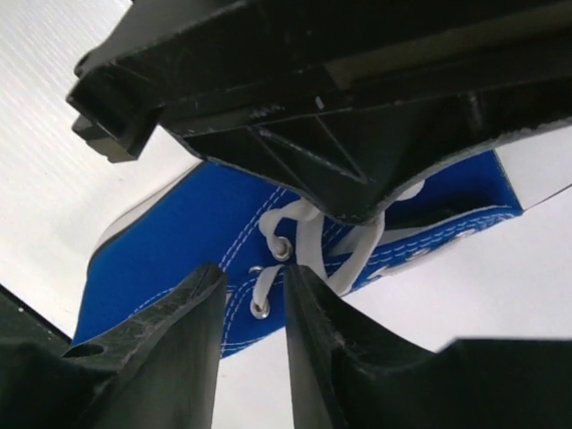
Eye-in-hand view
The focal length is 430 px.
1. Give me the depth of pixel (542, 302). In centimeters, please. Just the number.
24.0
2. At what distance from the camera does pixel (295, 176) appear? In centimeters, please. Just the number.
11.8
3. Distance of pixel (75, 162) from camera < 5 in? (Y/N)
N
